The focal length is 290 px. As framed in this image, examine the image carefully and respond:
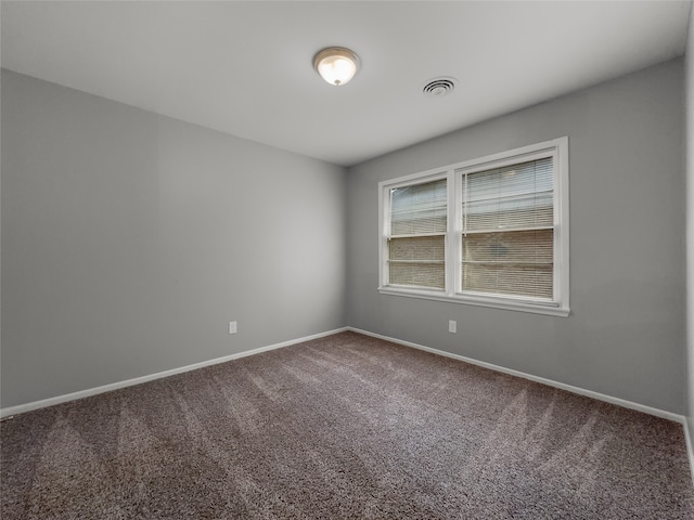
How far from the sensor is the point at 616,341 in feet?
7.39

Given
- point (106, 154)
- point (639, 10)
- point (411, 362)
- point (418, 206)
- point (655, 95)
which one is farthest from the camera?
point (418, 206)

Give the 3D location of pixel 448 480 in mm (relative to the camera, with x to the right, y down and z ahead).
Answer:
(526, 1144, 1514)

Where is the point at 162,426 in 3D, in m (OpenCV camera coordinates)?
(-1.27, 1.14, 2.00)

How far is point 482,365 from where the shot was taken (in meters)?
3.02

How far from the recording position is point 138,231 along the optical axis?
2676 millimetres

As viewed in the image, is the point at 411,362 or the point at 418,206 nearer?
the point at 411,362

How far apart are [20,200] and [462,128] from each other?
392 centimetres

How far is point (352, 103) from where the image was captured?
8.59ft

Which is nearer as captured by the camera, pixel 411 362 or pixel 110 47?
pixel 110 47

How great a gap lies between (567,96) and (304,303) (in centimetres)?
349

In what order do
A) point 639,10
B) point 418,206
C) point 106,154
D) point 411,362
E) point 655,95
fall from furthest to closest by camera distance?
point 418,206, point 411,362, point 106,154, point 655,95, point 639,10

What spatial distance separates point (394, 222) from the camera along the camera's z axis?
403 cm

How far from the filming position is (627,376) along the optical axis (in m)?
2.21

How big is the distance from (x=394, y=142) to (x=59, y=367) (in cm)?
386

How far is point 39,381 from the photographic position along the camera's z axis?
2.23 metres

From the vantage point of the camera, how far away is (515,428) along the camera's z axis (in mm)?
1965

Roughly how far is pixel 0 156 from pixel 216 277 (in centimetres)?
179

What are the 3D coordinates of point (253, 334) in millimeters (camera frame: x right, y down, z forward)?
(-1115, 883, 3469)

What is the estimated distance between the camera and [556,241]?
2586mm

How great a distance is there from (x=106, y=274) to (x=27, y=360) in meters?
0.78

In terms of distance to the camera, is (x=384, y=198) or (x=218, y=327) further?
(x=384, y=198)

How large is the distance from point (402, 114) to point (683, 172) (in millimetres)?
2098
